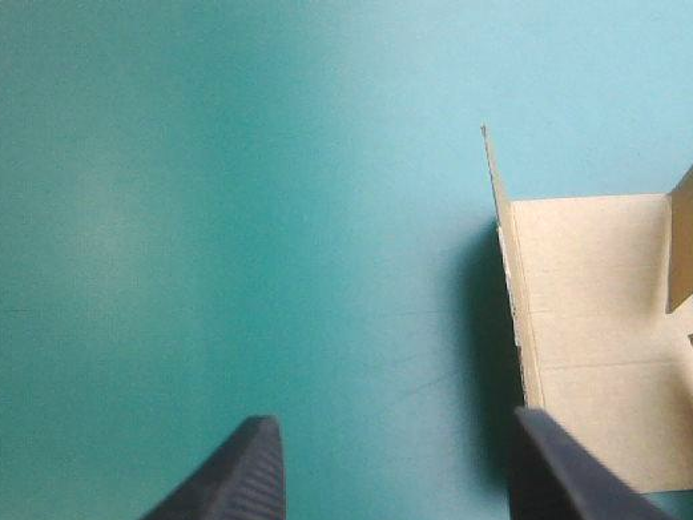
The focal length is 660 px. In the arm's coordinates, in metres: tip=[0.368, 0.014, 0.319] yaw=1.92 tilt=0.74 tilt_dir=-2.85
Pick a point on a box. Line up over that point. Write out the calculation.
Box: at (607, 334)
Spot straight below the gripper: (375, 517)
Error right in the picture ≈ 0.137 m
Error up in the picture ≈ 0.096 m
Picture right, in the arm's axes = (cos(yaw), sin(yaw)) = (cos(1.92), sin(1.92)) = (-0.342, 0.940)
Picture up, in the arm's axes = (-sin(yaw), cos(yaw)) = (-0.940, -0.342)
Move = error right · picture right + error up · picture up = 0.137 · (-0.342, 0.940) + 0.096 · (-0.940, -0.342) = (-0.137, 0.096) m
New position = tip + move = (0.368, 0.014) + (-0.137, 0.096) = (0.231, 0.110) m
Distance to move = √((-0.137)² + 0.096²) = 0.167 m
Lined up to begin with (within 0.02 m)? 0.167 ≥ 0.02, so no
